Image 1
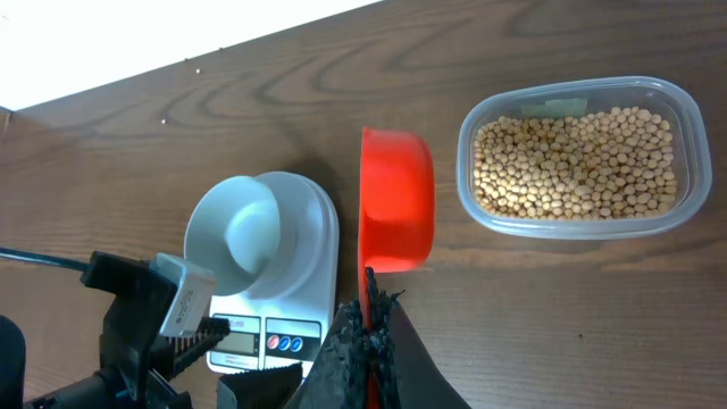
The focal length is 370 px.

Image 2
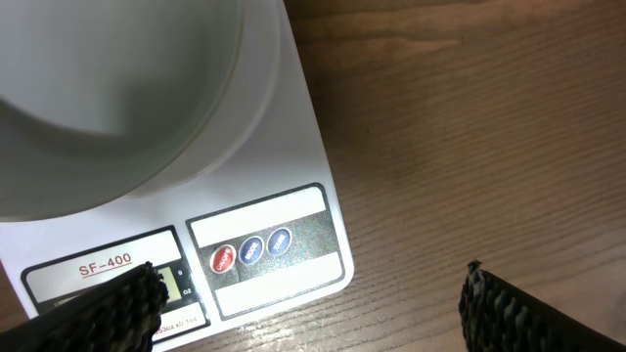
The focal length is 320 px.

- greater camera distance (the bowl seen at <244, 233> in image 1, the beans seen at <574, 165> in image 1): the bowl
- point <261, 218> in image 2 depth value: 6in
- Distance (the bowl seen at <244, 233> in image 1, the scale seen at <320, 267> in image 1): 4in
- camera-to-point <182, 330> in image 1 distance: 9in
